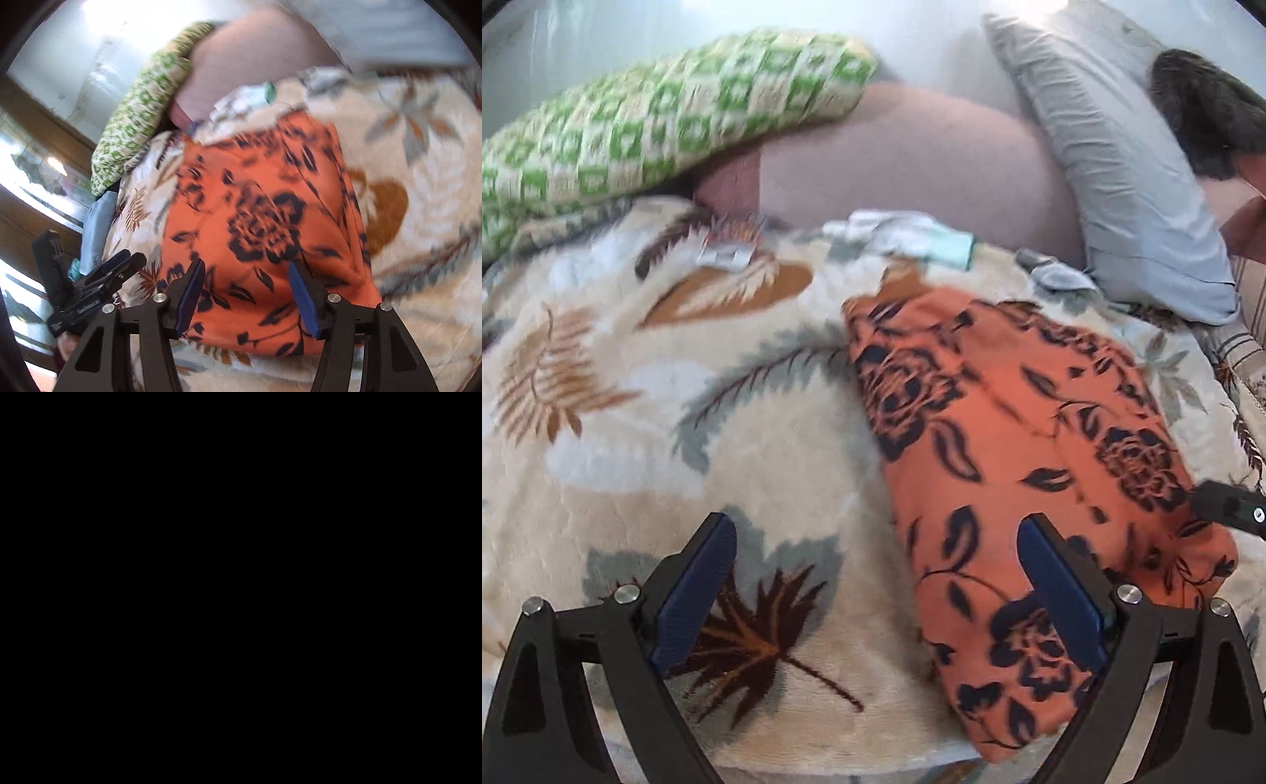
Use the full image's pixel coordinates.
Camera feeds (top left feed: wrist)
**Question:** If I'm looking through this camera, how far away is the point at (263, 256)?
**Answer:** 14.3 centimeters

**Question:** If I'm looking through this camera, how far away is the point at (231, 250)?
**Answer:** 16.0 centimeters

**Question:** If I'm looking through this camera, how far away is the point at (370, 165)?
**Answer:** 17.1 centimeters

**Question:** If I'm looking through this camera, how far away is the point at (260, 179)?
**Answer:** 18.1 centimeters

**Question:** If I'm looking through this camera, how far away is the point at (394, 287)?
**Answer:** 10.7 centimeters

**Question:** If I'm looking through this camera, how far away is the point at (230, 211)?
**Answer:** 18.6 centimeters

